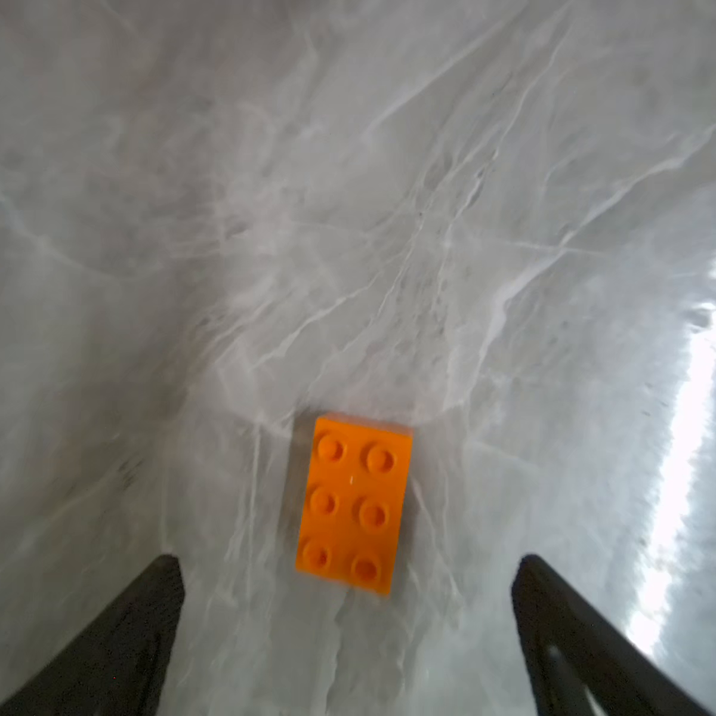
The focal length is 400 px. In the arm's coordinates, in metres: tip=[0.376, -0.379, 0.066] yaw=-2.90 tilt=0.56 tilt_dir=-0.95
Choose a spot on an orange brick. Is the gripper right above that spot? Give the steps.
Orange brick: pixel (355, 502)
Where the gripper would land: (369, 530)
Gap right in the picture ~ -0.004 m
Gap up in the picture ~ 0.007 m
Picture right, in the arm's axes = (cos(yaw), sin(yaw)) = (cos(-2.90), sin(-2.90)) = (-0.971, -0.239)
Picture up, in the arm's axes = (-sin(yaw), cos(yaw)) = (0.239, -0.971)
Move = gap right * picture right + gap up * picture up = -0.004 * (-0.971, -0.239) + 0.007 * (0.239, -0.971) = (0.006, -0.006) m
Target = tip + move = (0.376, -0.379) + (0.006, -0.006) = (0.382, -0.385) m
Length of the move = sqrt(0.006**2 + (-0.006)**2) = 0.008 m
Lined up (within 0.02 m)? 0.008 < 0.02, so yes
